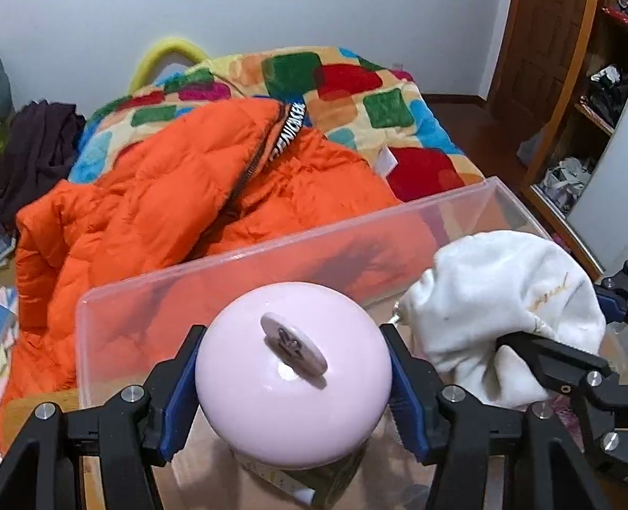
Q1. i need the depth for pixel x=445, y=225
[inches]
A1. 7.3 inches

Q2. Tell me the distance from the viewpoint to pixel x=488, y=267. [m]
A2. 0.119 meters

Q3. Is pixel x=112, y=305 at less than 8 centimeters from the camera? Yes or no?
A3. no

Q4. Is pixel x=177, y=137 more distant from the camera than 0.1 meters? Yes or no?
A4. yes

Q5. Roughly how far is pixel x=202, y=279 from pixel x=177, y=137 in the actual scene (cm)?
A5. 17.2 centimeters

